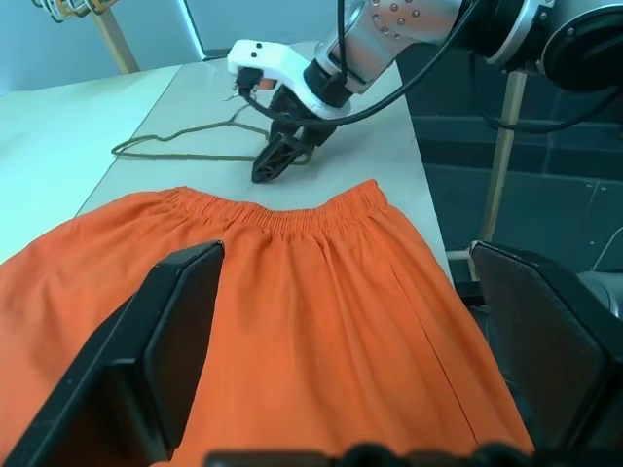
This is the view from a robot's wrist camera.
Prompt: How far off is point x=229, y=194 from whoever took this picture?
Response: Roughly 40.0 centimeters.

Prompt: What's the as-the-crow-flies distance from point x=291, y=80 to point x=511, y=434?
Response: Around 29.8 centimeters, point to point.

Prompt: For this image, determine the depth of point x=463, y=17.
Response: 26.4 centimeters or so.

Prompt: Which of point x=390, y=379 or point x=291, y=80 is the shorter distance from the camera?
Response: Looks like point x=390, y=379.

